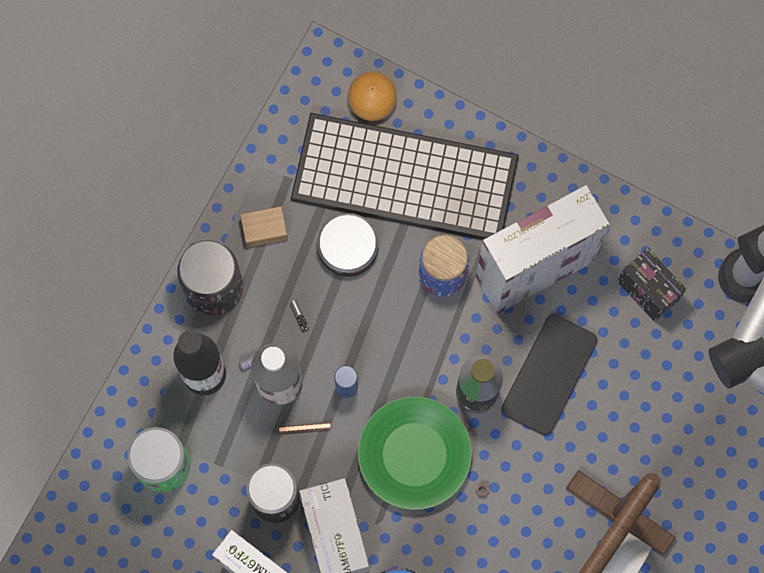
The range from the camera to the surface at (x=383, y=546) is 2.80 metres.
The depth of the jar at (x=210, y=277) is 2.76 metres.
The bottle at (x=277, y=374) appears at a camera distance of 2.68 metres.
Relative to the camera, the surface at (x=359, y=201) sits at a depth of 2.89 metres.
